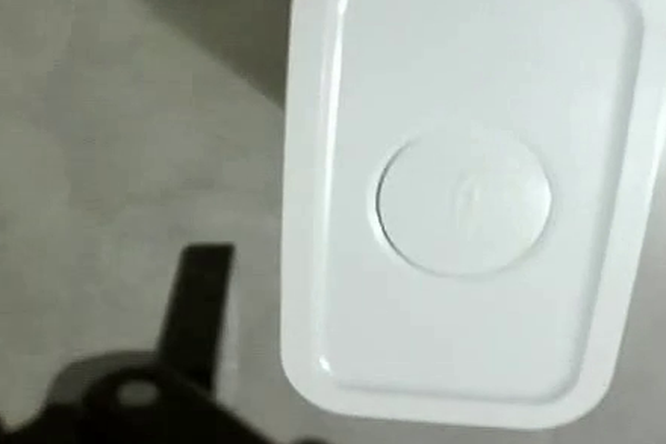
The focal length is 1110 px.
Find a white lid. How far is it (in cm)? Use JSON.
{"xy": [482, 40], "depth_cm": 29.8}
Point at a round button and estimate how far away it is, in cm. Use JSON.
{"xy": [462, 188], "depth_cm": 31.9}
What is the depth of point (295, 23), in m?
0.300
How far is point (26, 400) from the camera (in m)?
0.581
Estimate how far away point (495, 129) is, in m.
0.311
